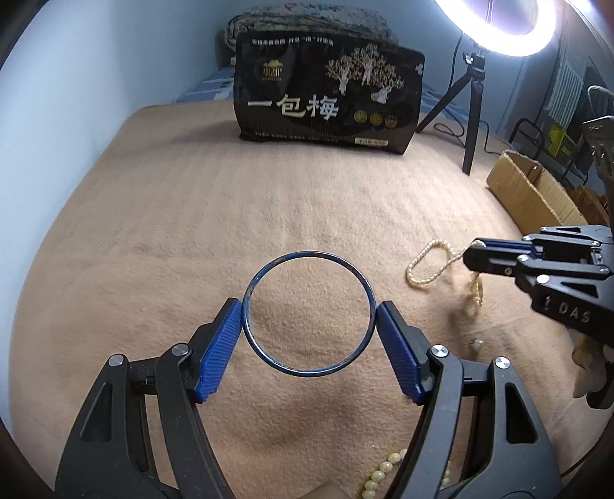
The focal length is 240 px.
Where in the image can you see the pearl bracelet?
(426, 265)

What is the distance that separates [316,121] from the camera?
266mm

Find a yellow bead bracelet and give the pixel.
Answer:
(380, 474)

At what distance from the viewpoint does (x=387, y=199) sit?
0.227 m

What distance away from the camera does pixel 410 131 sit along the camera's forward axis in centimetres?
26.6

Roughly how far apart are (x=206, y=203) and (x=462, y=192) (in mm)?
300

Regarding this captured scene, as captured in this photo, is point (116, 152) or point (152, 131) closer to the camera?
point (116, 152)

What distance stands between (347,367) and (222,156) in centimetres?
25.2

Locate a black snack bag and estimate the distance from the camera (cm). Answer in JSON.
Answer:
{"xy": [326, 92], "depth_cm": 24.4}

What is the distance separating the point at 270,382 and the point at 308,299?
6.0cm

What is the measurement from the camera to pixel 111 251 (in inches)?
6.23

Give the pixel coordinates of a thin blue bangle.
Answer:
[307,258]

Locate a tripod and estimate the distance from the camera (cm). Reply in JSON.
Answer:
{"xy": [472, 115], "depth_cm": 26.1}

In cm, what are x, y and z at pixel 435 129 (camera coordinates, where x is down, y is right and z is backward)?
(-23.3, 26.2, -39.4)

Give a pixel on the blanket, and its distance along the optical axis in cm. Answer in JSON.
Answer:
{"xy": [269, 200], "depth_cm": 21.1}

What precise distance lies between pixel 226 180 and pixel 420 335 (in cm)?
21.7

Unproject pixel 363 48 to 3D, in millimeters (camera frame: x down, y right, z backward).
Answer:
(-226, 64, -201)

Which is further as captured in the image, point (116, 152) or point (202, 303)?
point (116, 152)

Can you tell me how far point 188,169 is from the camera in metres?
0.236

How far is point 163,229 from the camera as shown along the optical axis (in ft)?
0.589

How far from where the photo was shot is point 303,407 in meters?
0.110

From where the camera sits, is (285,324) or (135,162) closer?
(285,324)

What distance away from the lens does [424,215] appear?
0.711ft
